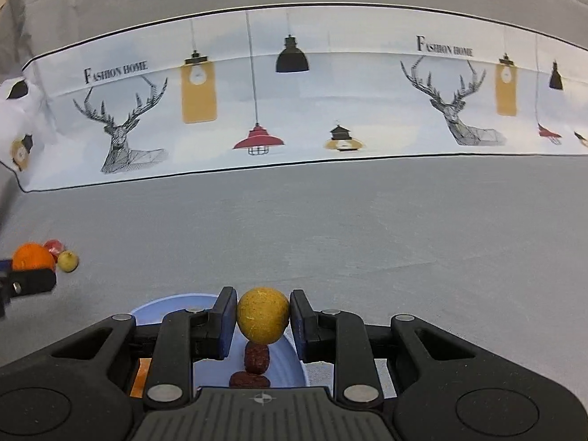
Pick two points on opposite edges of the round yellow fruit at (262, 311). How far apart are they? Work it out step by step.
Physical span: about 2.4 cm
Edges: (261, 344), (264, 287)
Apparent span = sqrt((264 - 261)^2 + (344 - 287)^2) = 57 px
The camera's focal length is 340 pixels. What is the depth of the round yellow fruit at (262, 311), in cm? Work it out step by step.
Distance = focal length * physical span / apparent span = 340 * 2.4 / 57 = 14.3 cm
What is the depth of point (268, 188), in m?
0.450
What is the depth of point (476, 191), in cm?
40.5
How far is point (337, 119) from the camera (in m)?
0.543
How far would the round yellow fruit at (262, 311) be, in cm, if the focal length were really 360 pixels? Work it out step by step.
Distance = focal length * physical span / apparent span = 360 * 2.4 / 57 = 15.2 cm
